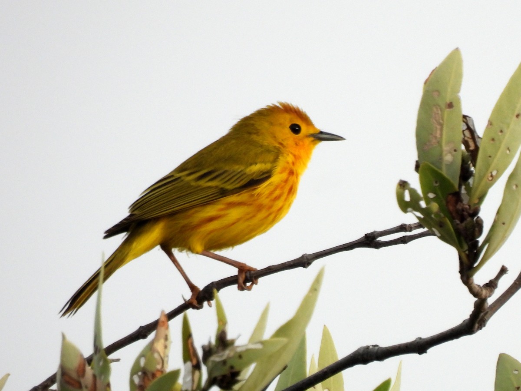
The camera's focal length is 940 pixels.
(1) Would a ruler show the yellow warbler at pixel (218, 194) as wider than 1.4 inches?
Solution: Yes
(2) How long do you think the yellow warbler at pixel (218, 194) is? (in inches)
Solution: 4
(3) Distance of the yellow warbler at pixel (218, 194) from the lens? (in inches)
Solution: 13
